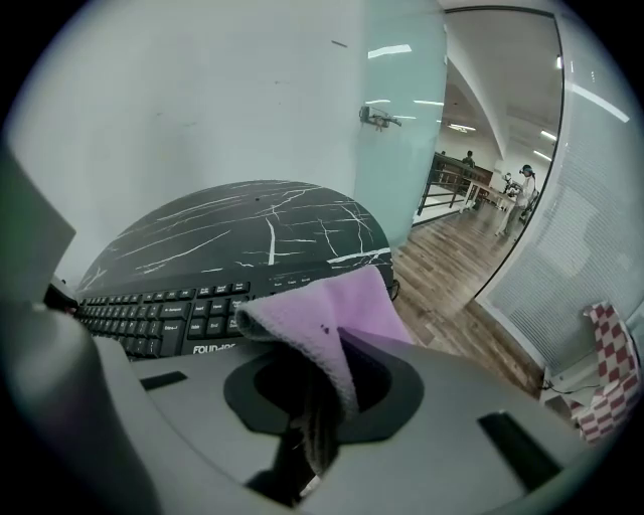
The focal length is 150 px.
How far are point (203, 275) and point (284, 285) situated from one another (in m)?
0.099

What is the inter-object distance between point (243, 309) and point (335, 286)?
70 mm

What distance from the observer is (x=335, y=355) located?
0.265ft

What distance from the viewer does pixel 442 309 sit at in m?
0.933

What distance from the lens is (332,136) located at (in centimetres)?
64.1

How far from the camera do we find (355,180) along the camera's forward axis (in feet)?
2.308

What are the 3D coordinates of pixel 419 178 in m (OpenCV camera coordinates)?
(0.733, -0.604, 0.996)

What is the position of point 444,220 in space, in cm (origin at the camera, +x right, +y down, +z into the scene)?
(203.5, -60.4, 216.9)

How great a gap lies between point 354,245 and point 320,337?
17.5 cm

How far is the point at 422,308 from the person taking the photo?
94.3 centimetres

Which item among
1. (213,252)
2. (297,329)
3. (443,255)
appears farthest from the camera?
(443,255)

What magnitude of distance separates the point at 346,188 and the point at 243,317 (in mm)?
821

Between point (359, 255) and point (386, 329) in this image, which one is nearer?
point (386, 329)

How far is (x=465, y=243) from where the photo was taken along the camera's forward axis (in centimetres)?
166.8

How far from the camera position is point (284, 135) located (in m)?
0.549

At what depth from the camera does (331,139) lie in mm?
648

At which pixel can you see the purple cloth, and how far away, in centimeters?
(328, 313), 9.9 centimeters

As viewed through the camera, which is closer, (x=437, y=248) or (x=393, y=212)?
(x=393, y=212)
